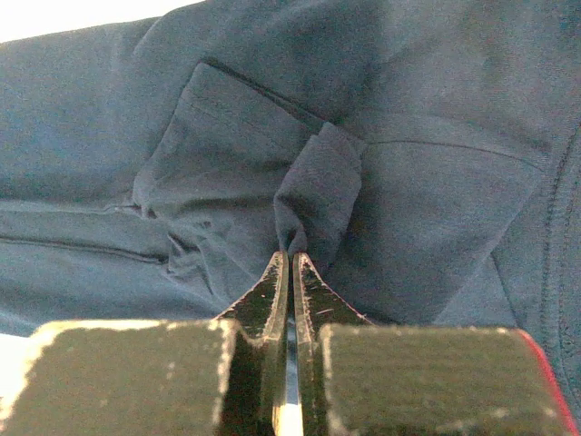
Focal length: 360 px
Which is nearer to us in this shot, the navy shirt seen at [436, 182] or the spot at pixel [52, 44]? The navy shirt seen at [436, 182].
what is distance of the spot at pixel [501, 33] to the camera 14.1 centimeters.
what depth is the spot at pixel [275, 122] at 17.9 centimeters.
